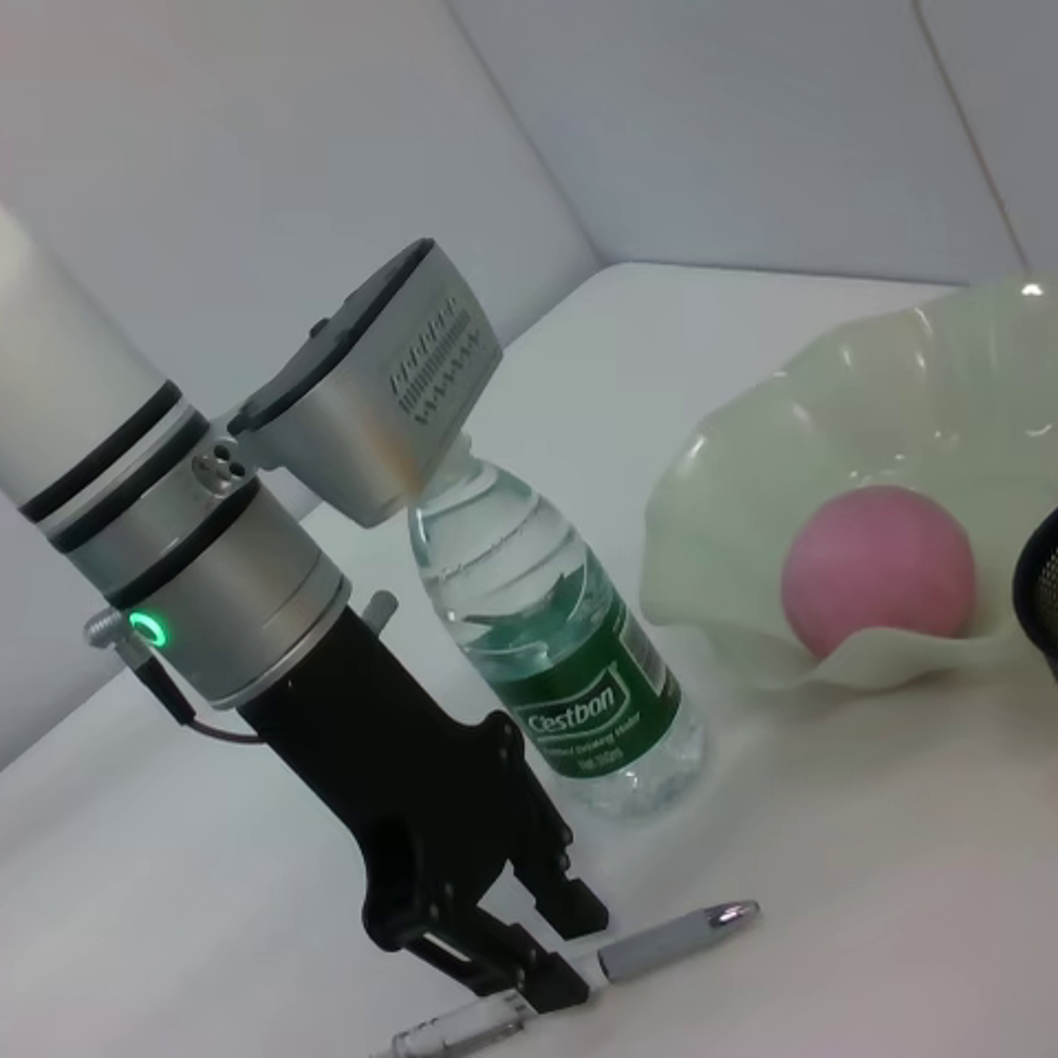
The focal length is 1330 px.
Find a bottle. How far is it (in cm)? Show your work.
Position in the image: (521, 589)
Edge pixels: (486, 678), (611, 584)
Size in the image = √((611 − 486)² + (678 − 584)²) = 156 px
Real size ≈ 5.6 cm
Distance = focal length × real size / size in the image = 1330 × 5.6 / 156 = 47.7 cm
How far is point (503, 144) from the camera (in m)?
0.932
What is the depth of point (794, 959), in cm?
41.5
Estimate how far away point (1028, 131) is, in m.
0.562
